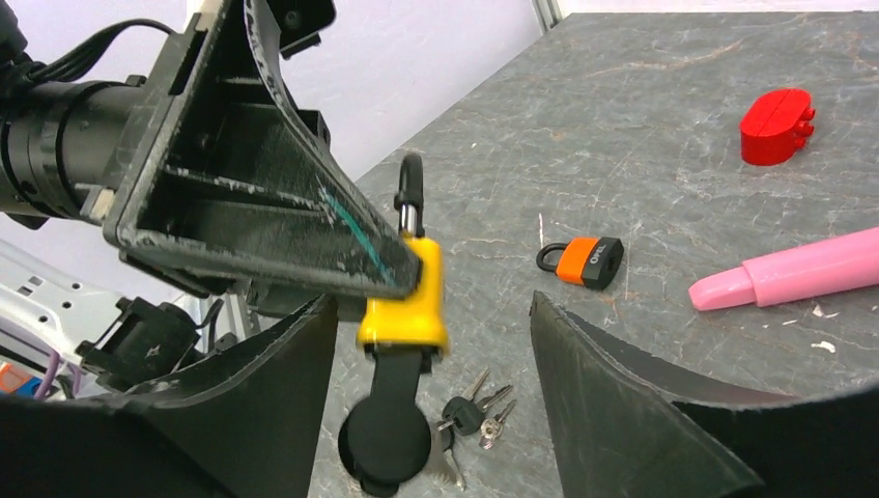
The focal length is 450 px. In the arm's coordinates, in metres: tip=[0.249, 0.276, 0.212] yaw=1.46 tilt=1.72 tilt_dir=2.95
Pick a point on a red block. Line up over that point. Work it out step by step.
Red block: pixel (776, 129)
Where the gripper would land: (433, 302)
Offset right in the image ≈ 0.223 m
Offset up in the image ≈ 0.229 m
Image right, in the arm's axes = (cos(yaw), sin(yaw)) = (cos(1.46), sin(1.46)) = (0.111, 0.994)
Image up, in the arm's axes = (-sin(yaw), cos(yaw)) = (-0.994, 0.111)
Move = offset right · image right + offset up · image up = 0.223 · (0.111, 0.994) + 0.229 · (-0.994, 0.111) = (-0.203, 0.247) m
New position = tip + move = (0.249, 0.276) + (-0.203, 0.247) = (0.046, 0.523) m
Distance to move = √((-0.203)² + 0.247²) = 0.320 m
Already lined up (within 0.02 m)? 0.320 ≥ 0.02, so no
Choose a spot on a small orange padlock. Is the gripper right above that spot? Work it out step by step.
Small orange padlock: pixel (590, 259)
Where the gripper would land: (433, 302)
Offset right in the image ≈ 0.054 m
Offset up in the image ≈ 0.168 m
Image right, in the arm's axes = (cos(yaw), sin(yaw)) = (cos(1.46), sin(1.46)) = (0.111, 0.994)
Image up, in the arm's axes = (-sin(yaw), cos(yaw)) = (-0.994, 0.111)
Move = offset right · image right + offset up · image up = 0.054 · (0.111, 0.994) + 0.168 · (-0.994, 0.111) = (-0.161, 0.072) m
New position = tip + move = (0.249, 0.276) + (-0.161, 0.072) = (0.088, 0.348) m
Distance to move = √((-0.161)² + 0.072²) = 0.176 m
Lined up (within 0.02 m)? 0.176 ≥ 0.02, so no
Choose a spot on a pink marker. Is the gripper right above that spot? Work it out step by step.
Pink marker: pixel (828, 267)
Where the gripper would land: (433, 302)
Offset right in the image ≈ 0.182 m
Offset up in the image ≈ 0.095 m
Image right, in the arm's axes = (cos(yaw), sin(yaw)) = (cos(1.46), sin(1.46)) = (0.111, 0.994)
Image up, in the arm's axes = (-sin(yaw), cos(yaw)) = (-0.994, 0.111)
Move = offset right · image right + offset up · image up = 0.182 · (0.111, 0.994) + 0.095 · (-0.994, 0.111) = (-0.074, 0.191) m
New position = tip + move = (0.249, 0.276) + (-0.074, 0.191) = (0.175, 0.467) m
Distance to move = √((-0.074)² + 0.191²) = 0.205 m
Lined up (within 0.02 m)? 0.205 ≥ 0.02, so no
